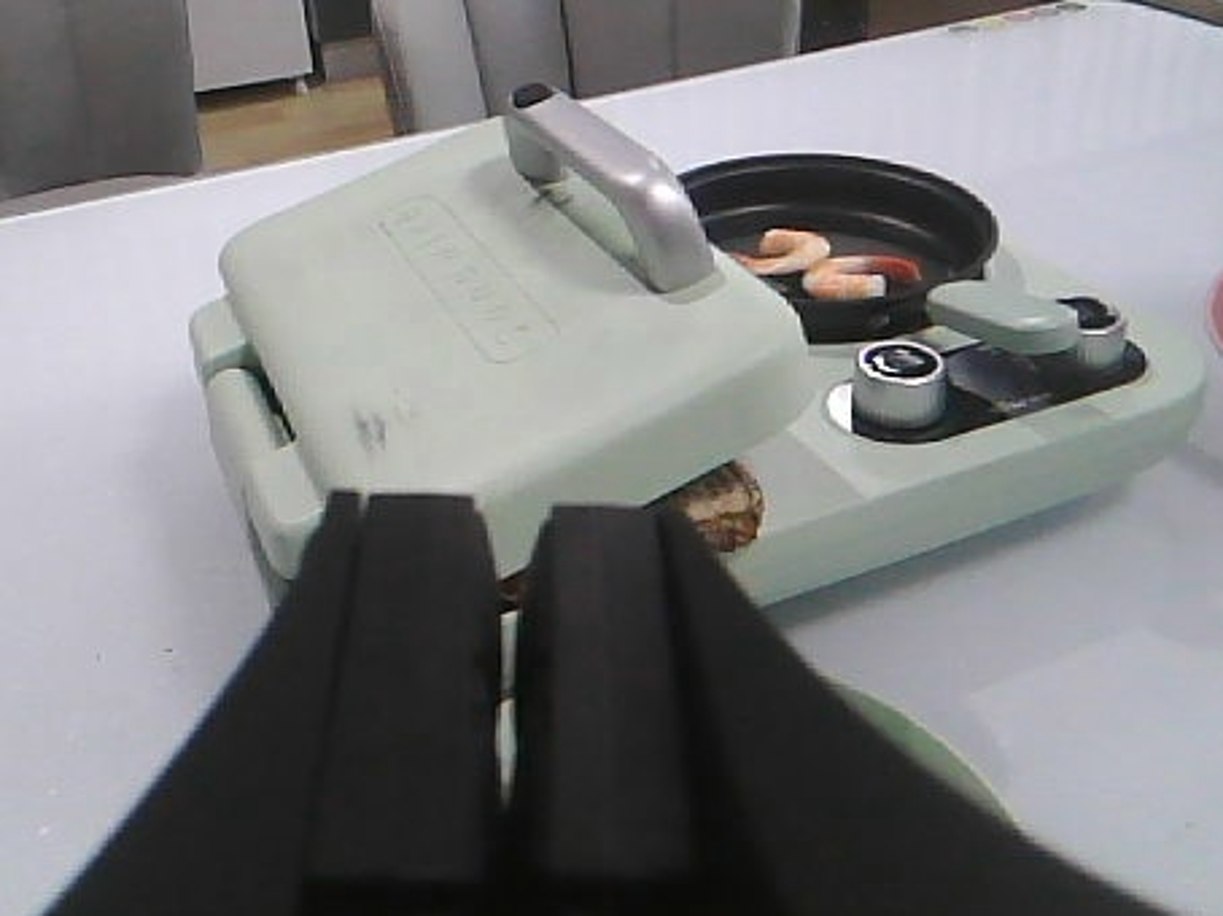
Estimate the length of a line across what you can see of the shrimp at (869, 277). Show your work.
Actual size ≈ 5.2 cm
Edges: (804, 277), (919, 277)
Size in the image = 919 − 804 = 115 px
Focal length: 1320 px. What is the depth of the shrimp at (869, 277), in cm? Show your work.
Distance = focal length × actual size ÷ size in the image = 1320 × 5.2 ÷ 115 = 59.7 cm
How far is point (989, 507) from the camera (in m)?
0.48
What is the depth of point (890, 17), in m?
1.99
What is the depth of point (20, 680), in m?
0.49
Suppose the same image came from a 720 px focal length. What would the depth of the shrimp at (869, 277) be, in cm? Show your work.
Distance = focal length × actual size ÷ size in the image = 720 × 5.2 ÷ 115 = 32.6 cm
